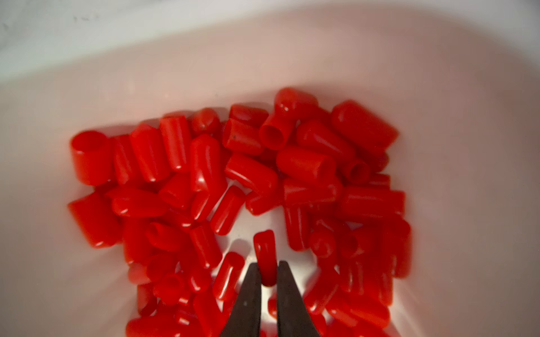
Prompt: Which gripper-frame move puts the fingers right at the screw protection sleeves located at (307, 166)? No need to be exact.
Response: 15 mm right, then 56 mm up, then 1 mm forward

